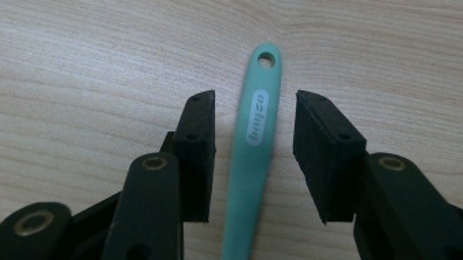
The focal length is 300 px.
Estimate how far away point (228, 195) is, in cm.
12.9
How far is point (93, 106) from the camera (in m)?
0.136
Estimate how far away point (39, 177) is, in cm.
13.2
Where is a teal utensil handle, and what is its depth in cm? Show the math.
Pixel: (252, 147)
Edges: (231, 149), (271, 154)
Span in pixels = sqrt((271 - 231)^2 + (154 - 149)^2) = 40 px
Actual span ≈ 1.7 cm
Depth = focal length * actual span / span in pixels = 300 * 1.7 / 40 = 12.8 cm
